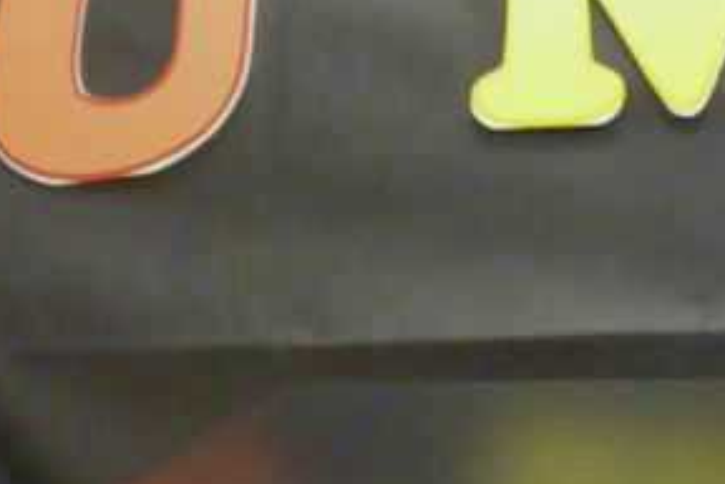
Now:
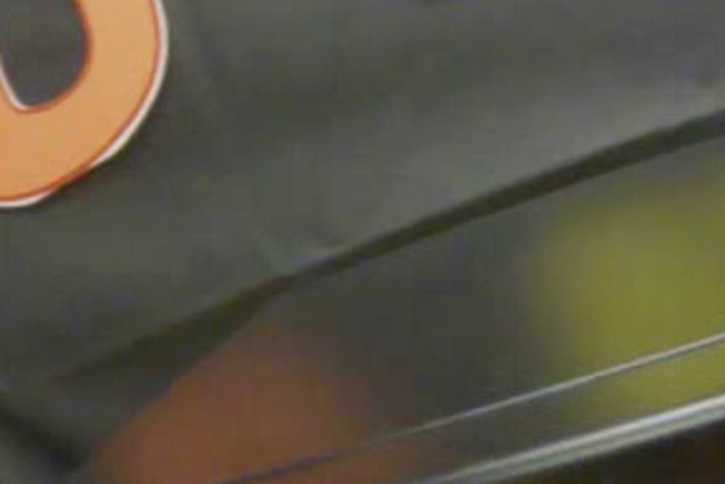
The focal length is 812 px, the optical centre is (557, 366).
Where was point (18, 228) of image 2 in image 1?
[33, 201]
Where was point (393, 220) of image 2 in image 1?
[374, 329]
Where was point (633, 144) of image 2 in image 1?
[607, 331]
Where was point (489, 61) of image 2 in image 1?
[516, 218]
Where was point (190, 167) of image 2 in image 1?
[212, 214]
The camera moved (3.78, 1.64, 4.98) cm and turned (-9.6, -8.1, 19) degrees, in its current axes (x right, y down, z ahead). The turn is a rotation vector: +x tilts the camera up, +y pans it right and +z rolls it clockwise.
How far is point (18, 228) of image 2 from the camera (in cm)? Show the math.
Match in image 1: (33, 201)
Lens distortion: too large to triangulate
Estimated depth ≈ 52.8 cm
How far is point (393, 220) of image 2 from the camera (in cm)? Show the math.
Match in image 1: (374, 329)
Lens distortion: too large to triangulate
Estimated depth ≈ 51.1 cm
